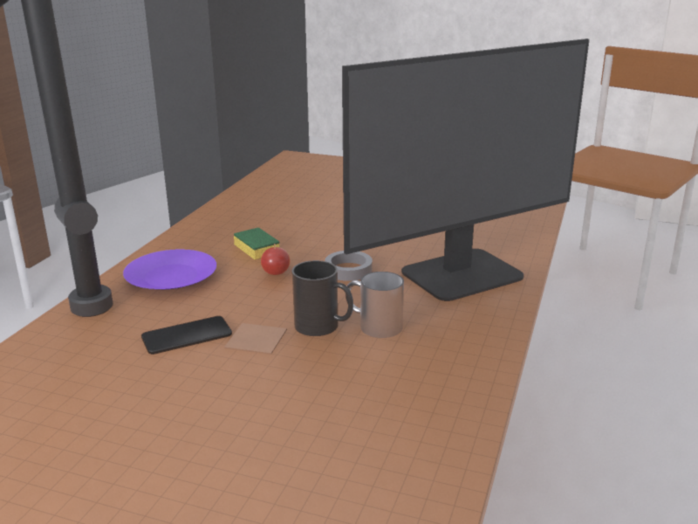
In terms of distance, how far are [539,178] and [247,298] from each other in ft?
2.180

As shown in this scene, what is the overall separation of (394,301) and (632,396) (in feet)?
4.108

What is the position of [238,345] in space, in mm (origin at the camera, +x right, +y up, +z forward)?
(-197, -149, 1346)

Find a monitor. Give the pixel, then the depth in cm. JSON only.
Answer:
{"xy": [458, 152], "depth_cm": 146.8}

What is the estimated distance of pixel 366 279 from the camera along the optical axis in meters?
1.389

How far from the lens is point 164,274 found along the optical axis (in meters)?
1.606

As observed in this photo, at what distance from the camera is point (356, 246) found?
4.698 ft

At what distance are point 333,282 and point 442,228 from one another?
0.294 m

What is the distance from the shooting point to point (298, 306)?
1365mm

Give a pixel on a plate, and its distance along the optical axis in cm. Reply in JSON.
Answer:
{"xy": [169, 269], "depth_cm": 162.9}

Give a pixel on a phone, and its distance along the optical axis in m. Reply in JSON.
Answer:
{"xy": [186, 334], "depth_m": 1.370}

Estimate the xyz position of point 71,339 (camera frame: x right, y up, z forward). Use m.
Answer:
(-0.507, -0.141, 1.375)

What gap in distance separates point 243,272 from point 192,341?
1.001 ft

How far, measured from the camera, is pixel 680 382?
234.3cm

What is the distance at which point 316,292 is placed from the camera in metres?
1.340

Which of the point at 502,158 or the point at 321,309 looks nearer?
the point at 321,309

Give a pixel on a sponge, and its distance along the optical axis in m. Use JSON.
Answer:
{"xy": [255, 242], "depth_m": 1.694}

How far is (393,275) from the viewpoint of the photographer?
4.571ft

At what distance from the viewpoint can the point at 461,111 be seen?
1.434m

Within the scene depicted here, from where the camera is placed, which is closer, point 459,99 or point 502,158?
point 459,99

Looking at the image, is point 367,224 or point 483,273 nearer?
point 367,224
